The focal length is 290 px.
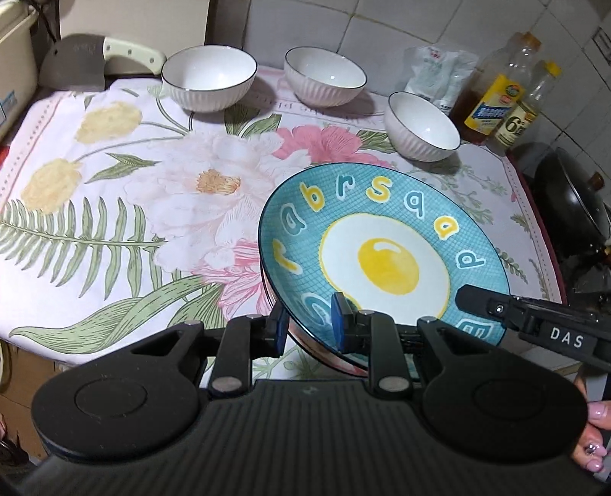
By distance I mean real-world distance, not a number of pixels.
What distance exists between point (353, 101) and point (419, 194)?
0.241 metres

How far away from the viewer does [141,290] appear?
0.695 ft

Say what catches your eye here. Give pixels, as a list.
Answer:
- cleaver [76, 63]

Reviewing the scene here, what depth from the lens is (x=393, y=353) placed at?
0.074 metres

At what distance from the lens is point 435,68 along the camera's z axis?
0.364 m

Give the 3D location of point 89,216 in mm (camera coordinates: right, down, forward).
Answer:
(-220, -20, 224)

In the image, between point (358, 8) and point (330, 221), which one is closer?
point (330, 221)

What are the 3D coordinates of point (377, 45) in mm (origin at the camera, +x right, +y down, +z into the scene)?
(109, -305, 373)

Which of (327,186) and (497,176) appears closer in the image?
(327,186)

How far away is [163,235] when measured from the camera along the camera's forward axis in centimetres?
24.0

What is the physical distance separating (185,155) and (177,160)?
0.039 feet

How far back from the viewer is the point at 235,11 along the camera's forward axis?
1.025 feet

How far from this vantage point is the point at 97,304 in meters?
0.193

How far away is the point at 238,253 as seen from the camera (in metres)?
0.252

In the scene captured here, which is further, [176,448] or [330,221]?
[330,221]

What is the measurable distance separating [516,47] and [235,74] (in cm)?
46.4

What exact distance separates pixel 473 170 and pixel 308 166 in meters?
0.305

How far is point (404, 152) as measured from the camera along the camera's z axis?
35.5 centimetres
